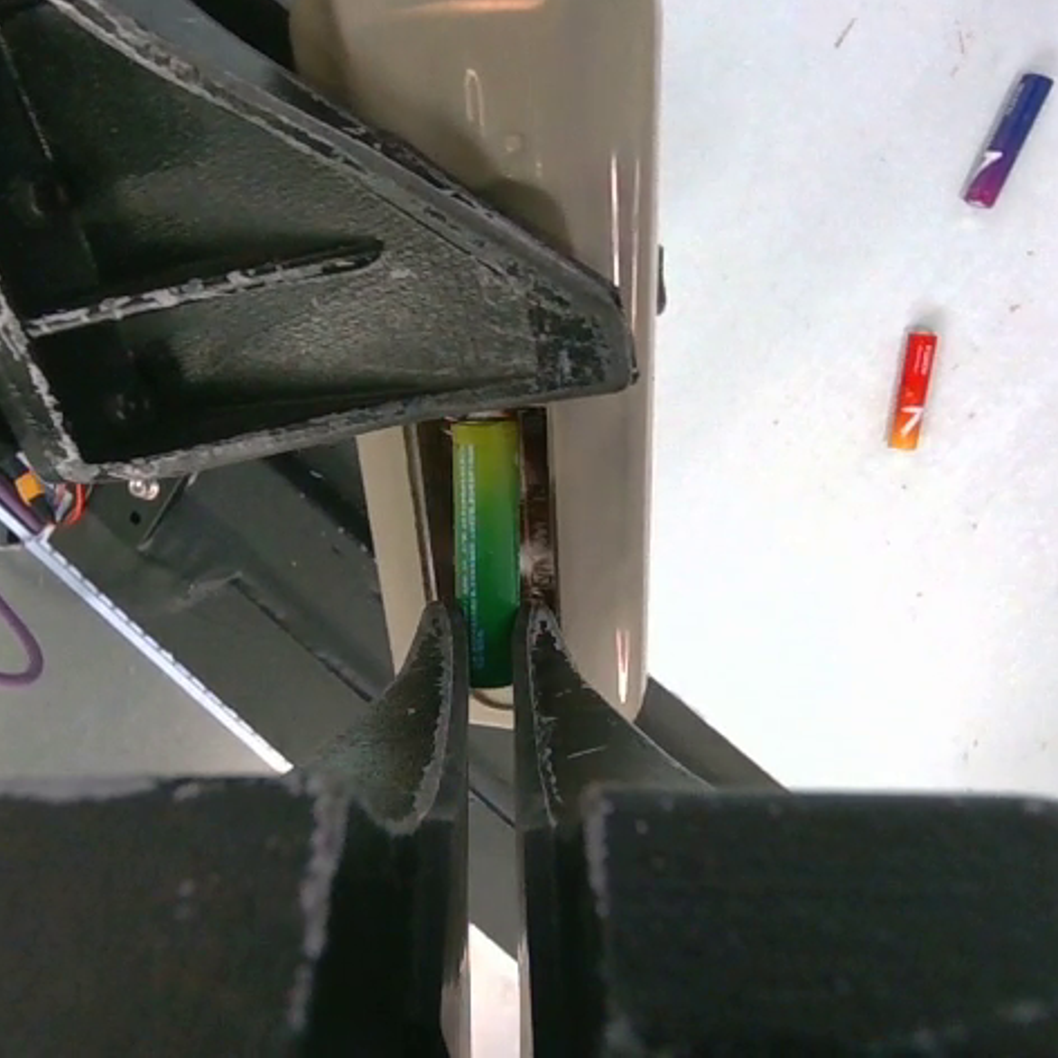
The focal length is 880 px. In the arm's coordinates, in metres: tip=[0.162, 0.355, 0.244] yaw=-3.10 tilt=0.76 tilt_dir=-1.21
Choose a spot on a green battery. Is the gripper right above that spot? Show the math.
Green battery: at (487, 543)
Spot straight below the gripper: (662, 475)
Error right in the image ≈ 0.002 m
Error up in the image ≈ 0.016 m (measured parallel to the ground, though from here the point appears below the landing spot)
Image right, in the arm's axes = (cos(yaw), sin(yaw)) = (cos(-3.10), sin(-3.10)) = (-0.999, -0.042)
Image up, in the arm's axes = (-sin(yaw), cos(yaw)) = (0.042, -0.999)
Move = error right × image right + error up × image up = 0.002 × (-0.999, -0.042) + 0.016 × (0.042, -0.999) = (-0.001, -0.016) m
Target = tip + move = (0.162, 0.355) + (-0.001, -0.016) = (0.161, 0.339) m
Length of the move = √((-0.001)² + (-0.016)²) = 0.016 m
Lined up (within 0.02 m)? 0.016 < 0.02, so yes
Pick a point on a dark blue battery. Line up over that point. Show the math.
Dark blue battery: at (1007, 140)
Spot straight below the gripper: (662, 475)
Error right in the image ≈ 0.118 m
Error up in the image ≈ 0.120 m
Image right, in the arm's axes = (cos(yaw), sin(yaw)) = (cos(-3.10), sin(-3.10)) = (-0.999, -0.042)
Image up, in the arm's axes = (-sin(yaw), cos(yaw)) = (0.042, -0.999)
Move = error right × image right + error up × image up = 0.118 × (-0.999, -0.042) + 0.120 × (0.042, -0.999) = (-0.113, -0.125) m
Target = tip + move = (0.162, 0.355) + (-0.113, -0.125) = (0.049, 0.230) m
Length of the move = √((-0.113)² + (-0.125)²) = 0.169 m
Lined up already (within 0.02 m)? 0.169 ≥ 0.02, so no
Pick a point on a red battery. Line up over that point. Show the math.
Red battery: at (915, 388)
Spot straight below the gripper: (662, 475)
Error right in the image ≈ 0.094 m
Error up in the image ≈ 0.035 m
Image right, in the arm's axes = (cos(yaw), sin(yaw)) = (cos(-3.10), sin(-3.10)) = (-0.999, -0.042)
Image up, in the arm's axes = (-sin(yaw), cos(yaw)) = (0.042, -0.999)
Move = error right × image right + error up × image up = 0.094 × (-0.999, -0.042) + 0.035 × (0.042, -0.999) = (-0.092, -0.039) m
Target = tip + move = (0.162, 0.355) + (-0.092, -0.039) = (0.070, 0.316) m
Length of the move = √((-0.092)² + (-0.039)²) = 0.100 m
Lined up already (within 0.02 m)? 0.100 ≥ 0.02, so no
